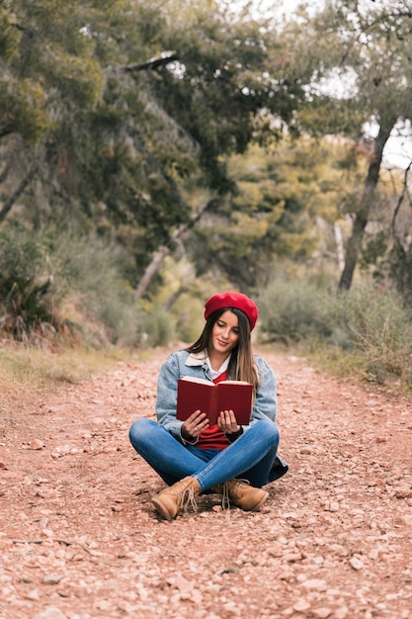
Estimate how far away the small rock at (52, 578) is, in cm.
307.6
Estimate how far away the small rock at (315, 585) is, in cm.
301.4
